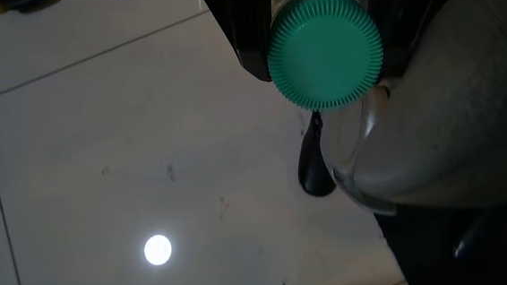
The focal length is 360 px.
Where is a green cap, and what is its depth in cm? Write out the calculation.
Position in the image: (325, 50)
Edge pixels: (269, 67), (377, 31)
Apparent size = √((377 - 269)² + (67 - 31)²) = 114 px
Real size ≈ 2.8 cm
Depth = focal length · real size / apparent size = 360 · 2.8 / 114 = 8.8 cm
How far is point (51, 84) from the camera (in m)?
0.616
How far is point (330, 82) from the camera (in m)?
0.094
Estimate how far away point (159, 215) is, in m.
0.583
